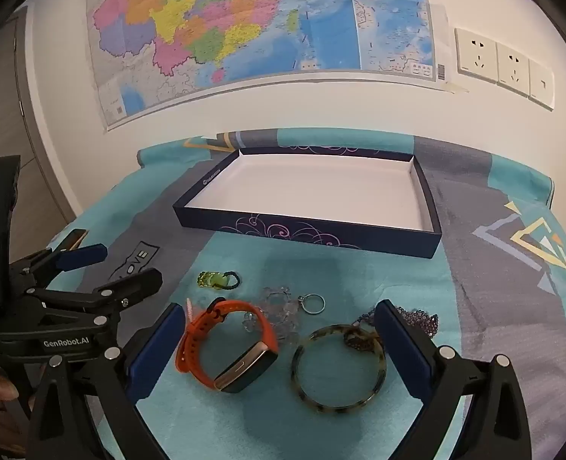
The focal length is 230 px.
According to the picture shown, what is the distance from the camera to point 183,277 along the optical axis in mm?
213

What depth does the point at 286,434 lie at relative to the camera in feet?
0.323

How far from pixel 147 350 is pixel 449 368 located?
10.7 cm

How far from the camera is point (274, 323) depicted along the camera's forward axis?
0.535 ft

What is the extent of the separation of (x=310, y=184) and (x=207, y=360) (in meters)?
0.250

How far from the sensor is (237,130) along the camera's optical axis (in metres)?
0.460

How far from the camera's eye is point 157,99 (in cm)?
46.0

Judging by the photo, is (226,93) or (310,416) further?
(226,93)

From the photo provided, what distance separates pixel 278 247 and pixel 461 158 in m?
0.369

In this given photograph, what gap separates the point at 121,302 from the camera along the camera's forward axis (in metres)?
0.105

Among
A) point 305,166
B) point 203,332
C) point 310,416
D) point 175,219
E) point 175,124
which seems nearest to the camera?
point 310,416

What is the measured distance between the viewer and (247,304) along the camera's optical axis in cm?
15.2

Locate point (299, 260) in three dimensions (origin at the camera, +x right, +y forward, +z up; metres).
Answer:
(0.015, 0.212, -0.028)

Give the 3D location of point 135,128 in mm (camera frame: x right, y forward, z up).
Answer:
(-433, 538, 307)

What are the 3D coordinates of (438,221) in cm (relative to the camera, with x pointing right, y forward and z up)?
(14.6, 18.2, 1.0)

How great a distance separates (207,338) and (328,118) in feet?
1.300

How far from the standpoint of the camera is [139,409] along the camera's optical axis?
0.108 meters

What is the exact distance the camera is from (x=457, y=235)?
204 mm

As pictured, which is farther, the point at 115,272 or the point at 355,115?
the point at 355,115

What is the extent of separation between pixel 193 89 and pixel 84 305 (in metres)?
0.502

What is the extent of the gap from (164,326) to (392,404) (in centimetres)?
13.8

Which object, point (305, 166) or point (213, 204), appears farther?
point (305, 166)

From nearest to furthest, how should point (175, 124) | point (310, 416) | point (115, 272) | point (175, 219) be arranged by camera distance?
point (310, 416) < point (115, 272) < point (175, 219) < point (175, 124)
